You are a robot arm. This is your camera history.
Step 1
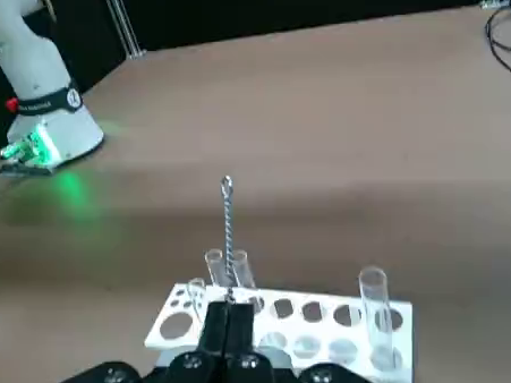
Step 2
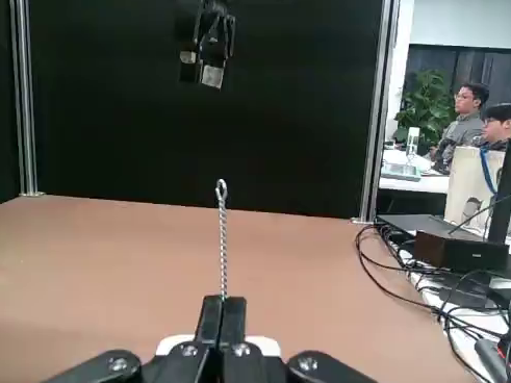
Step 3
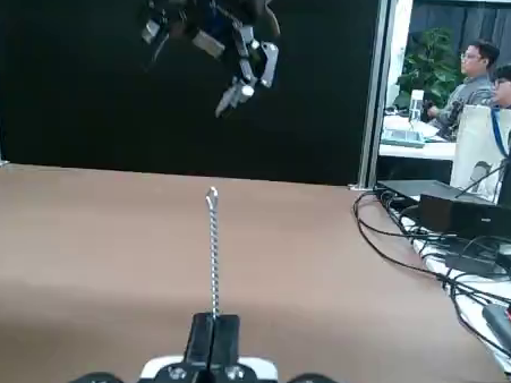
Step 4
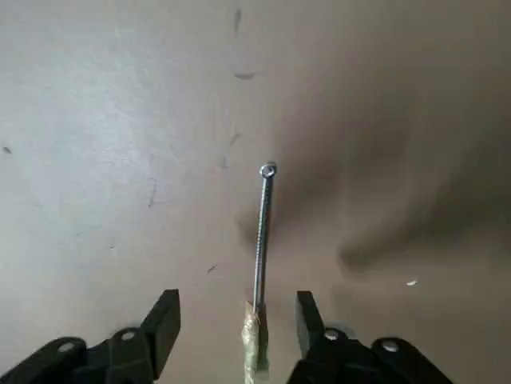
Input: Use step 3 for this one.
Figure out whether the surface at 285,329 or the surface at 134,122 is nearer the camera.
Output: surface at 285,329
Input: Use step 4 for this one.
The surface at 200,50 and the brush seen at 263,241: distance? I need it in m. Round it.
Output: 0.10
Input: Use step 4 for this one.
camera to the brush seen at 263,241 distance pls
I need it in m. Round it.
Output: 0.17
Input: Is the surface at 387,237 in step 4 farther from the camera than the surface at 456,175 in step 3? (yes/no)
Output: No.
